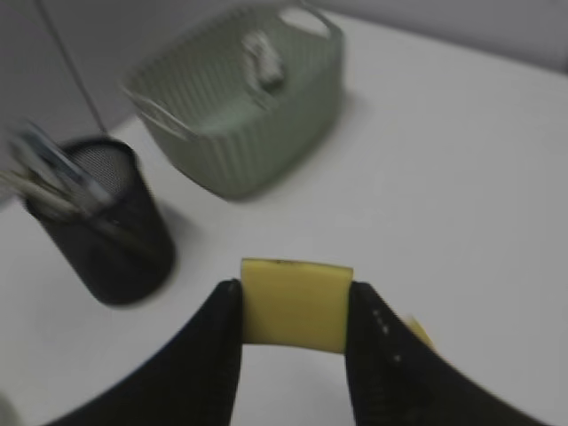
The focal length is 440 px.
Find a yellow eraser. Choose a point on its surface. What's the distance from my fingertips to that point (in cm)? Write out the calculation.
Where the fingertips would meet: pixel (292, 312), depth ~ 12.0 cm
Yellow eraser: pixel (296, 301), depth ~ 10.9 cm
Forward = object depth - fingertip depth = 10.9 - 12.0 = -1.1 cm
Right of the fingertips ~ 0.1 cm
Down from the fingertips ~ -0.6 cm
Distance = sqrt(forward**2 + right**2 + down**2) = sqrt((-1.1)**2 + 0.1**2 + (-0.6)**2) = 1.3 cm
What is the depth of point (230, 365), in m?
0.10
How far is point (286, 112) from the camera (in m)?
0.41
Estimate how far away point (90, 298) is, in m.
0.34
